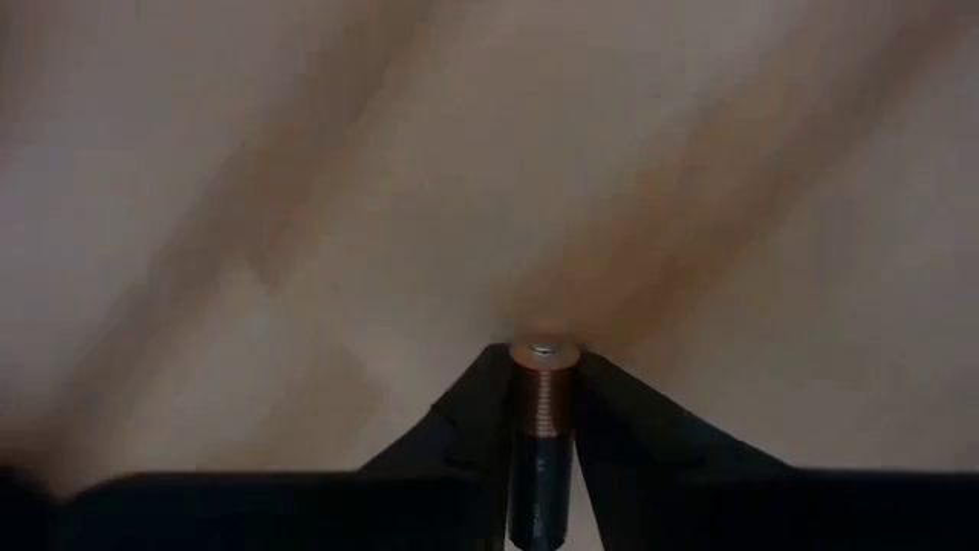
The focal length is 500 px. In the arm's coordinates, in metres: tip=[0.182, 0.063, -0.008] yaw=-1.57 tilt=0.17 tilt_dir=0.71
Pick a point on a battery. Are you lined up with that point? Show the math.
Battery: at (543, 414)
Going straight down, the gripper lands at: (538, 367)
Offset right in the picture ≈ 0.002 m
Offset up in the picture ≈ -0.003 m
Picture right, in the arm's axes = (cos(yaw), sin(yaw)) = (cos(-1.57), sin(-1.57)) = (0.001, -1.000)
Picture up, in the arm's axes = (-sin(yaw), cos(yaw)) = (1.000, 0.001)
Move = offset right · picture right + offset up · picture up = 0.002 · (0.001, -1.000) + (-0.003) · (1.000, 0.001) = (-0.003, -0.002) m
Target = tip + move = (0.182, 0.063) + (-0.003, -0.002) = (0.179, 0.061) m
Length of the move = √((-0.003)² + (-0.002)²) = 0.004 m
Lined up (within 0.02 m)? 0.004 < 0.02, so yes
